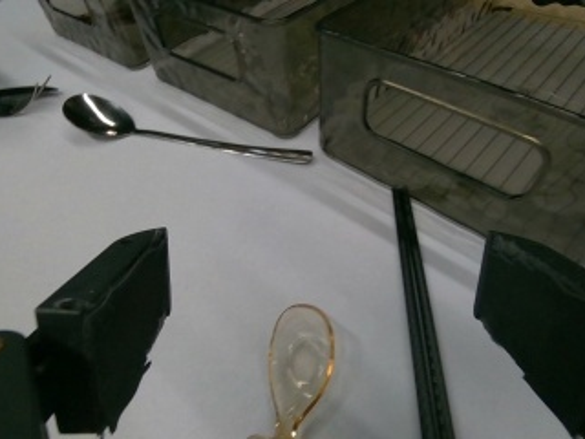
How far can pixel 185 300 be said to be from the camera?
19.0 cm

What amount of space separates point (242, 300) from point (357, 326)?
0.178 feet

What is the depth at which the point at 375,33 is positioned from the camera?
0.767 feet

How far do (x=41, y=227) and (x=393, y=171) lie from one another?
205 mm

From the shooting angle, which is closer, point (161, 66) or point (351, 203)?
point (351, 203)

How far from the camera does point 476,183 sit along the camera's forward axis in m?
0.181

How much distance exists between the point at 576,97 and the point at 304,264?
8.68 inches

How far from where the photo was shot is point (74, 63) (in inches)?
14.23

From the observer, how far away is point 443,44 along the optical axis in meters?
0.314

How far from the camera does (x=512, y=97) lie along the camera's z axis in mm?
146

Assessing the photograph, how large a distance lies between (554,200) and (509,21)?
0.251 meters

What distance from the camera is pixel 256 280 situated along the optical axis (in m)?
0.193

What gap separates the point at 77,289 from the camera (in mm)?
67

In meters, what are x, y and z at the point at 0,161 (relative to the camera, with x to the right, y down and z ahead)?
(-0.206, -0.041, 0.274)

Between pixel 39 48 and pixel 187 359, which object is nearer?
pixel 187 359

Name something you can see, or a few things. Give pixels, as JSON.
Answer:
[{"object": "clear spoon", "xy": [300, 361]}]

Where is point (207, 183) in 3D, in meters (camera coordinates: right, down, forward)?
(-0.052, -0.022, 0.240)

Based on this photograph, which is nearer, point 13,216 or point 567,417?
point 567,417
